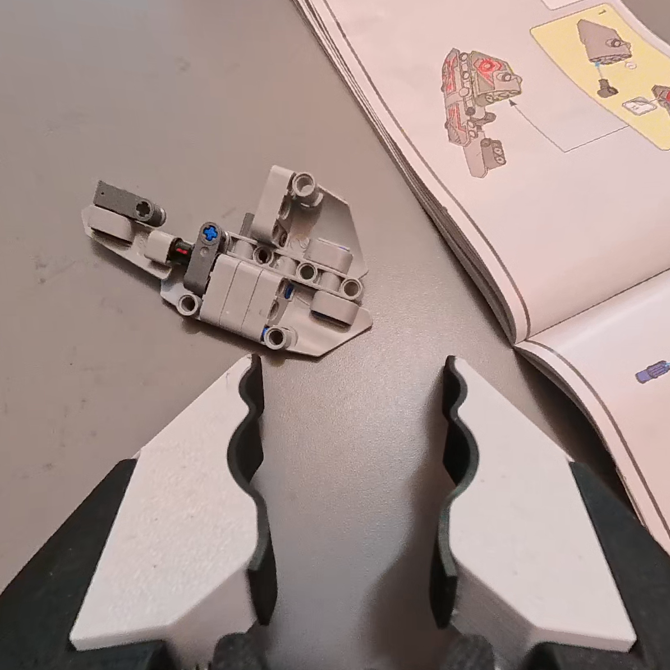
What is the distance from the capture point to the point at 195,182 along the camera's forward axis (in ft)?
0.61

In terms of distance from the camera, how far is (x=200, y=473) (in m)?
0.09

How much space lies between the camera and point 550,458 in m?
0.09

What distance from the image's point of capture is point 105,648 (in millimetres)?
55

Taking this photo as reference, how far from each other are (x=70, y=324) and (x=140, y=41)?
0.428 ft

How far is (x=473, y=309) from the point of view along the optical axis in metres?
0.16

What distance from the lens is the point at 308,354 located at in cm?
15.5

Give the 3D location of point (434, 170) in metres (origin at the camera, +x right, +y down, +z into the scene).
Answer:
(0.038, -0.059, 0.178)

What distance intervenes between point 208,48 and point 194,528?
0.21 m

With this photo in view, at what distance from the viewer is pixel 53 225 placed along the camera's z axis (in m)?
0.18

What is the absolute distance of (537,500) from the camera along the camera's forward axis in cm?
7.6

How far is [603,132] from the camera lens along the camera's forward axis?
179 mm

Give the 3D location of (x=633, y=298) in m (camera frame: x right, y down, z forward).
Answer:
(0.102, -0.011, 0.154)

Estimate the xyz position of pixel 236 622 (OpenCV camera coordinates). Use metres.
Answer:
(-0.016, 0.046, 0.066)
